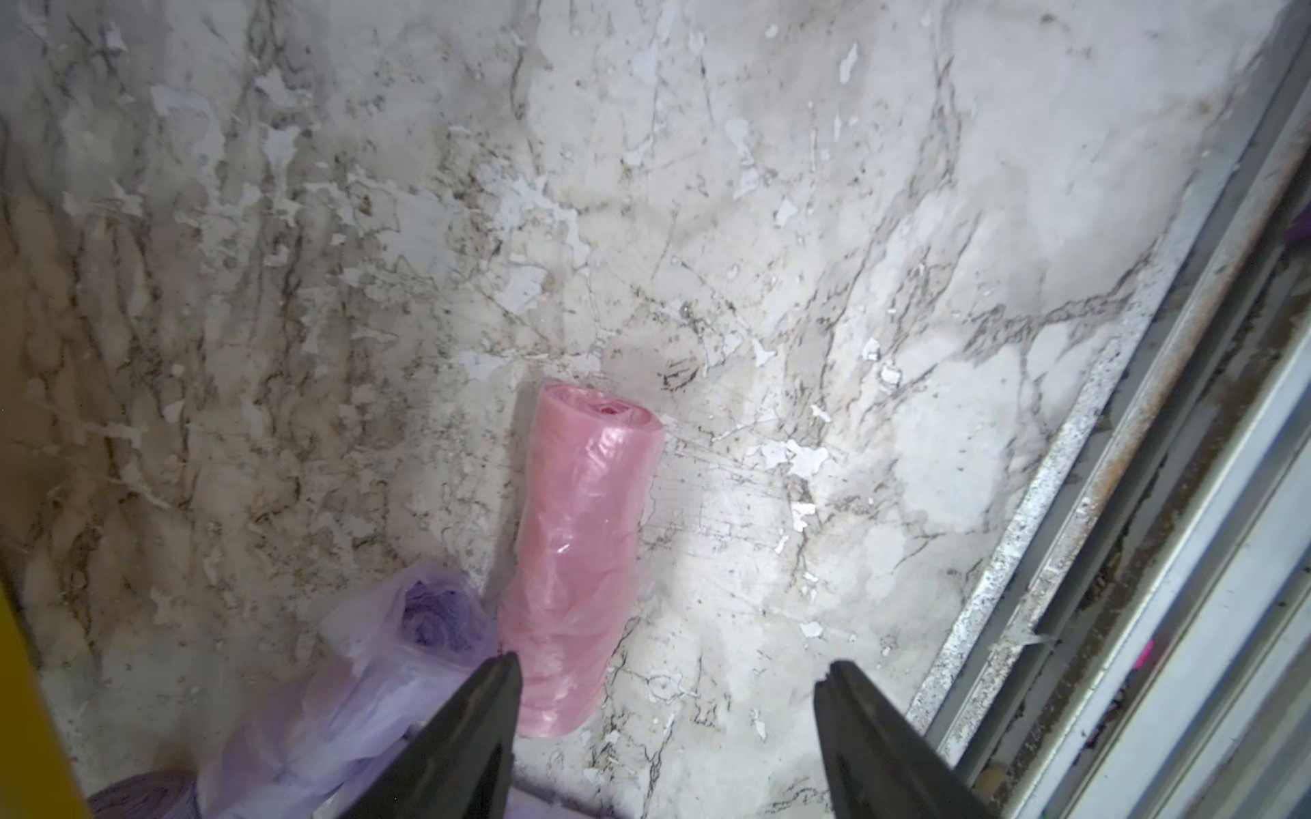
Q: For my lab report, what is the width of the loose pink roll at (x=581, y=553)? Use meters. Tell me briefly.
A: The real width of the loose pink roll at (x=581, y=553) is roughly 0.036 m.
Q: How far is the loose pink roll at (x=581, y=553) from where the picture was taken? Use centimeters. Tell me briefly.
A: The loose pink roll at (x=581, y=553) sits 12.7 cm from the camera.
